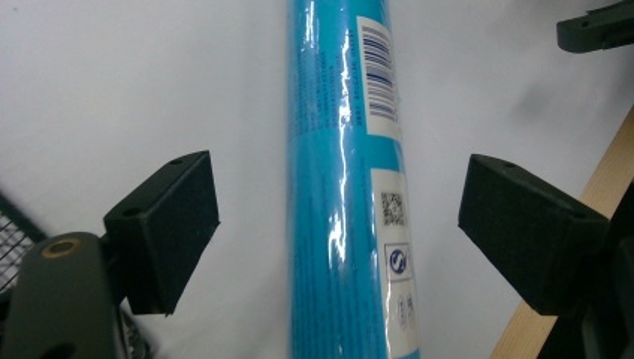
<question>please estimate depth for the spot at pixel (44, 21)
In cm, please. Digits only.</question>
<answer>21.8</answer>
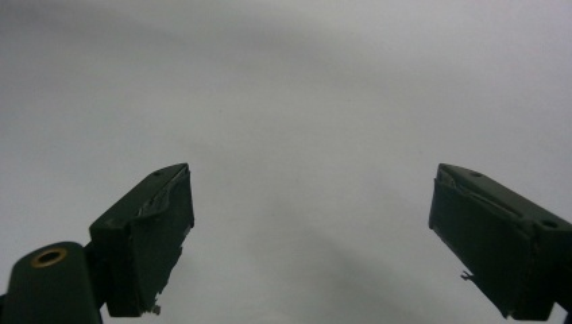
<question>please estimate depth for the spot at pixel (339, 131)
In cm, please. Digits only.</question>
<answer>16.9</answer>
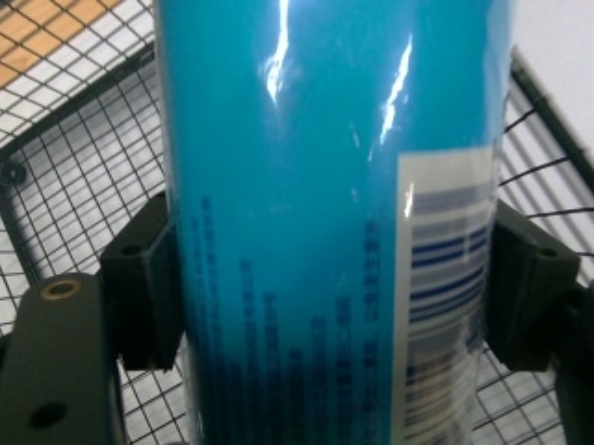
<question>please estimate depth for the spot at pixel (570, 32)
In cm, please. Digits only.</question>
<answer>17.9</answer>
